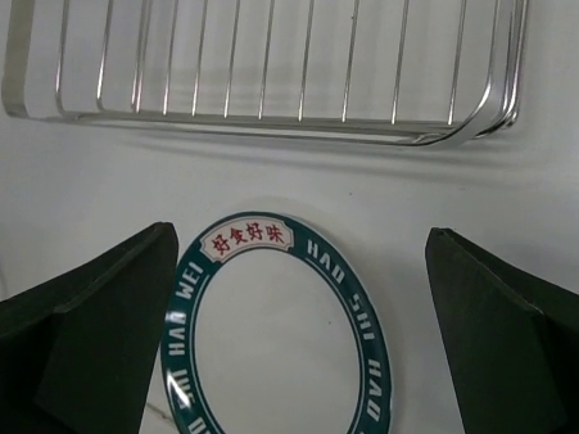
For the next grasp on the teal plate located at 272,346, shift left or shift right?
Relative to the gripper, the teal plate located at 272,346 is on the left.

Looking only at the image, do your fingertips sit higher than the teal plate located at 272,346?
Yes.

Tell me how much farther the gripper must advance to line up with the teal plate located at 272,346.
The gripper's remaining advance to be level with the teal plate located at 272,346 is 3.9 centimeters.

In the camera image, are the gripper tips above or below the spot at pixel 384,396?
In the camera image, the gripper tips are above the spot at pixel 384,396.

